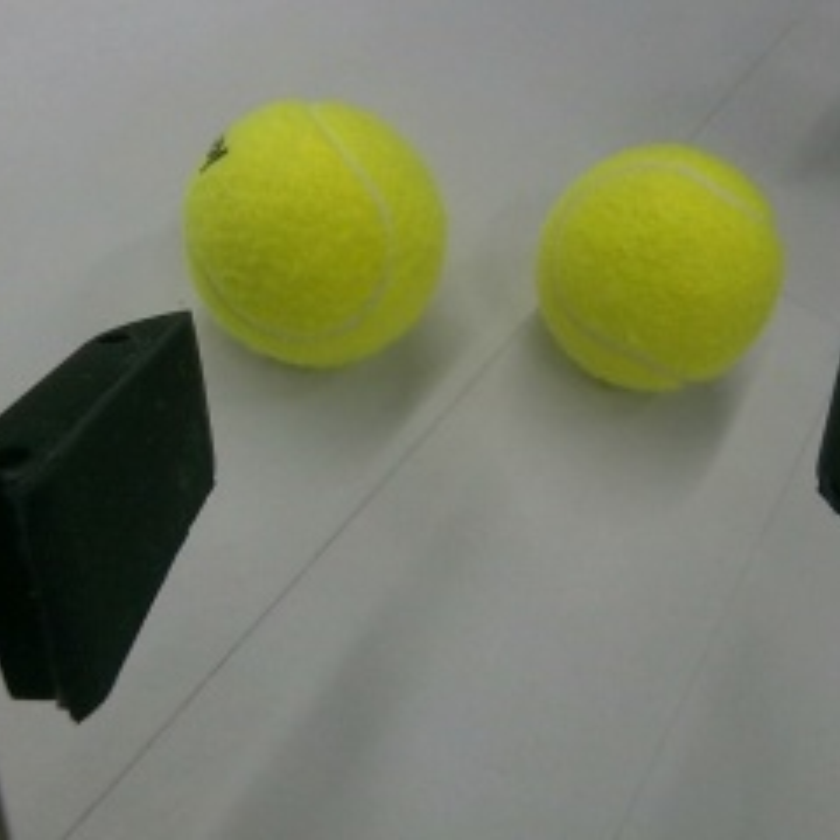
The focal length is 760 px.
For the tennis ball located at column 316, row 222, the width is 0.060 m.
